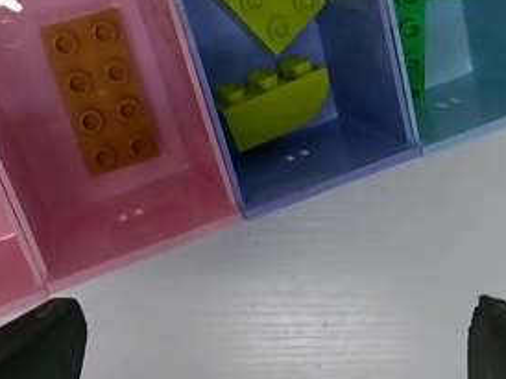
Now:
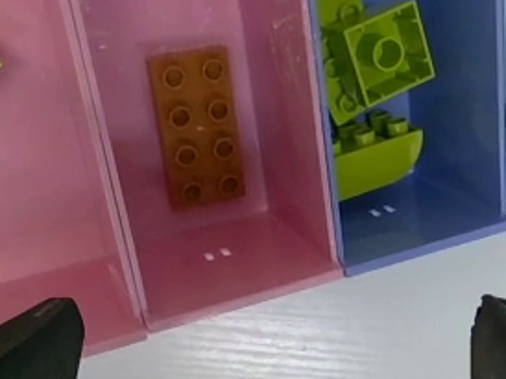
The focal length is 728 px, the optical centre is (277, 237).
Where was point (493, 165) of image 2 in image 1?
[395, 96]
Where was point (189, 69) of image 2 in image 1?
[80, 34]
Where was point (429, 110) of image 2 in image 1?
[337, 48]
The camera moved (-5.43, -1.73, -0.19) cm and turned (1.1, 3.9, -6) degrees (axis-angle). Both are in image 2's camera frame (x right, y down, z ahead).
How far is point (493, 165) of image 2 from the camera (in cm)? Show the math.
Match in image 1: (395, 96)
Lens distortion: small
With the camera's turn undone = (395, 96) rotated by (-1.1, -3.9, 6) degrees = (358, 122)
Shift in x = 358 − 493 = -135 px
Pixels from centre = 358 − 277 = 81 px
Depth = (focal length × move right − pixels from centre × move ahead) ÷ shift = (728 × (-5.43) − 81 × (-0.19)) ÷ (-135) = (-3953.04 − (-15.39)) ÷ (-135) = -3937.65 ÷ (-135) = 29.2 cm
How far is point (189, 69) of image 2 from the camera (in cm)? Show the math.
Match in image 1: (80, 34)
Lens distortion: small
With the camera's turn undone = (80, 34) rotated by (-1.1, -3.9, 6) degrees = (49, 23)
Shift in x = 49 − 189 = -140 px
Pixels from centre = 49 − 277 = -228 px
Depth = (focal length × move right − pixels from centre × move ahead) ÷ shift = (728 × (-5.43) − (-228) × (-0.19)) ÷ (-140) = (-3953.04 − 43.32) ÷ (-140) = -3996.36 ÷ (-140) = 28.5 cm
